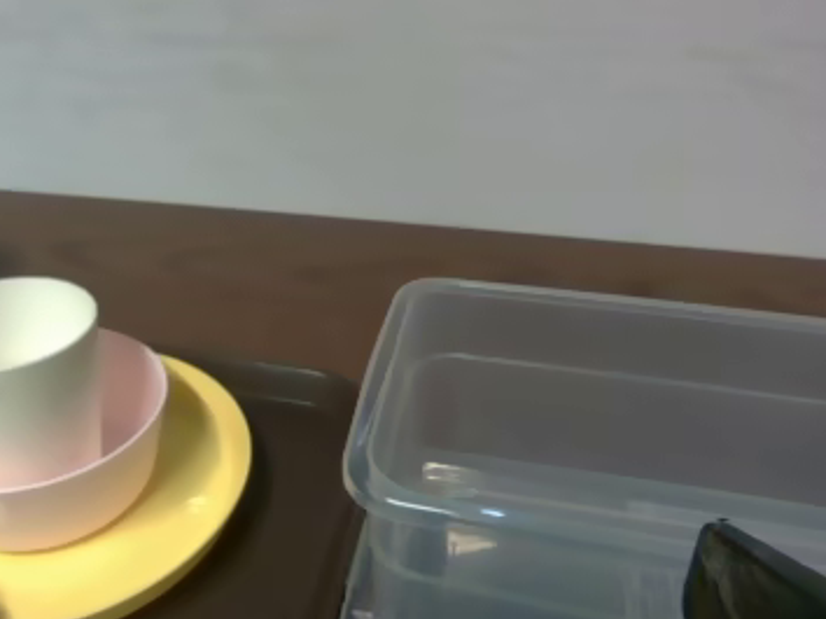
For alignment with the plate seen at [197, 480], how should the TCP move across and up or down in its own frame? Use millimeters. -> 50 left, 142 down
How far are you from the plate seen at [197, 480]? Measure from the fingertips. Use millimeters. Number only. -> 258
